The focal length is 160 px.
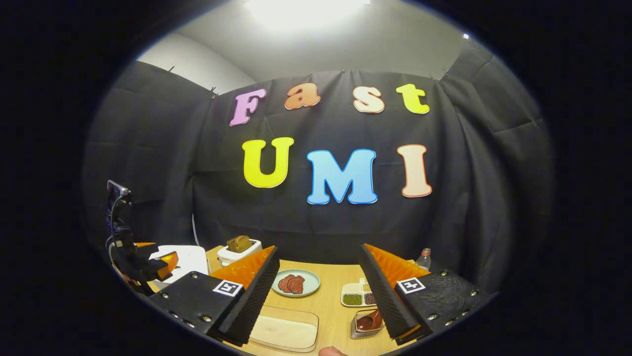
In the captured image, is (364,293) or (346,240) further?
(346,240)

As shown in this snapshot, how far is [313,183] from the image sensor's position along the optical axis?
2.571 feet

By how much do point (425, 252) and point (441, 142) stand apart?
2.365ft

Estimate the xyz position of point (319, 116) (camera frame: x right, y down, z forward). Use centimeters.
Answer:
(1.3, -39.5, 82.4)

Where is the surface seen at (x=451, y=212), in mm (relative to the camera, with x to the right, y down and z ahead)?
(673, 188, 569)

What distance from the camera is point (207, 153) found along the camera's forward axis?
88.7 centimetres

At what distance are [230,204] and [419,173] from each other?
1.073m

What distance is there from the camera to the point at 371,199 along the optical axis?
730mm

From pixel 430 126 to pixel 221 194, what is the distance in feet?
4.459

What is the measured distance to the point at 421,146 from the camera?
27.90 inches

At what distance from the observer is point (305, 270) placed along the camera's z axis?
24.19 inches

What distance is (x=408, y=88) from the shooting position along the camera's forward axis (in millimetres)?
794

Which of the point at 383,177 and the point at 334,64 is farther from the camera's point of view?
the point at 334,64

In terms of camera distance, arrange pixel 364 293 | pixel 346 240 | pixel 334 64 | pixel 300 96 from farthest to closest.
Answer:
pixel 334 64
pixel 300 96
pixel 346 240
pixel 364 293

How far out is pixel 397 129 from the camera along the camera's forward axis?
0.755 metres

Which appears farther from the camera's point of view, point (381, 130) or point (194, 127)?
point (194, 127)

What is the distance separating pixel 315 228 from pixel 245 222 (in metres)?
0.410

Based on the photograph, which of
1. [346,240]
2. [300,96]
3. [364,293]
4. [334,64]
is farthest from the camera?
[334,64]

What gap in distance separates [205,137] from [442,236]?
1.637 meters

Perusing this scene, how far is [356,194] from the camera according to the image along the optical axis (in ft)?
2.443

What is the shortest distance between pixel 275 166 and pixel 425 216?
2.774 feet

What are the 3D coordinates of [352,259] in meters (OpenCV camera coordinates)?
(0.180, 0.462, 0.704)

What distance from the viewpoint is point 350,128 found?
0.793 m
